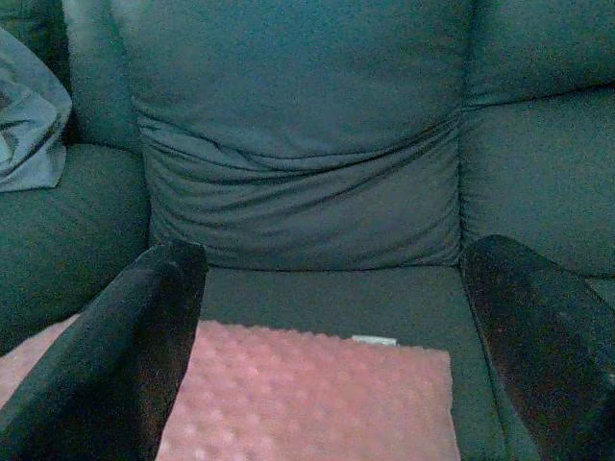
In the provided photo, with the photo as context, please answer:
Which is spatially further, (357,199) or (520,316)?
(357,199)

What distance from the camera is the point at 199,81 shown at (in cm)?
53.0

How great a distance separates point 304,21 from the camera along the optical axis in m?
0.477

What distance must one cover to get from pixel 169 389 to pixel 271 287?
47.0 centimetres

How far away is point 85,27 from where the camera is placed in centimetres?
64.0

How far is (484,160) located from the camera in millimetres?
537

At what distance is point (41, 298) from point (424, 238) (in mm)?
511

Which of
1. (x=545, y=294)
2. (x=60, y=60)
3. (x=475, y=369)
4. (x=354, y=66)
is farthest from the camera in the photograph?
(x=60, y=60)

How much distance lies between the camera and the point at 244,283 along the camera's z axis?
0.558 m

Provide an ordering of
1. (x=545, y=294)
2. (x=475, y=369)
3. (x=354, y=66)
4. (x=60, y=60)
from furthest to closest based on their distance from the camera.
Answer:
1. (x=60, y=60)
2. (x=354, y=66)
3. (x=475, y=369)
4. (x=545, y=294)

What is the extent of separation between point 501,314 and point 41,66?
83.9 centimetres

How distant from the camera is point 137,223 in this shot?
0.643 metres

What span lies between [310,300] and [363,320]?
7.8 centimetres

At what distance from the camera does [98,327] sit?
0.203 ft

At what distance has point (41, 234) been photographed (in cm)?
51.3

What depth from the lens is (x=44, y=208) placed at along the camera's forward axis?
1.767 ft

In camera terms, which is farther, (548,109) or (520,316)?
(548,109)

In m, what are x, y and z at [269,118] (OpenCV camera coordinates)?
(-0.051, -0.146, 0.525)

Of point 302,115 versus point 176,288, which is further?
point 302,115

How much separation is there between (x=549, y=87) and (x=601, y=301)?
0.560 meters

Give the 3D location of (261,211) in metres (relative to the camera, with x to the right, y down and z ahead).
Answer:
(-0.065, -0.021, 0.556)

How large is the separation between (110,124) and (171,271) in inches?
27.79

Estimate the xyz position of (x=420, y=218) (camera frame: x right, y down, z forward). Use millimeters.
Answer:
(160, -11, 546)
